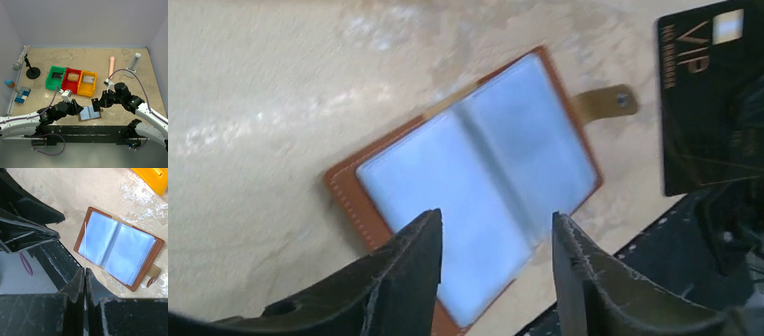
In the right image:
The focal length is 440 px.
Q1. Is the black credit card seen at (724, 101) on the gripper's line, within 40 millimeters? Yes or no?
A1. no

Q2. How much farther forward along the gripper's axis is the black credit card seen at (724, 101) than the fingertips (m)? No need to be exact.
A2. 0.05 meters more.

